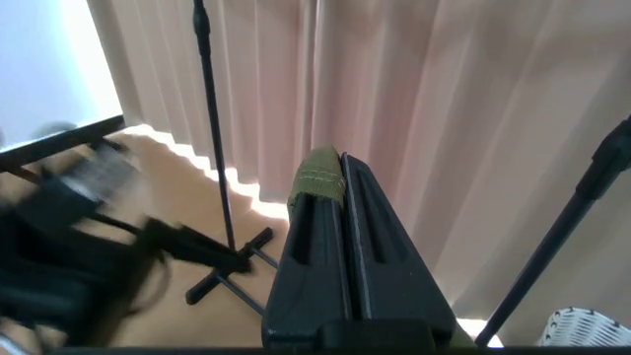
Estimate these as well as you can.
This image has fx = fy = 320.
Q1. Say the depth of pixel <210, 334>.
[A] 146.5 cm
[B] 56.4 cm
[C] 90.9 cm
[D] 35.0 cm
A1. C

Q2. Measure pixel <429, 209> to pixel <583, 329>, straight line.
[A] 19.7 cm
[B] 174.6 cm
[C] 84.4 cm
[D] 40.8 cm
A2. D

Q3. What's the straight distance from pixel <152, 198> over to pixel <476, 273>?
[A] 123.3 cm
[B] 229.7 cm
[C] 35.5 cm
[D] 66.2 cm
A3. A

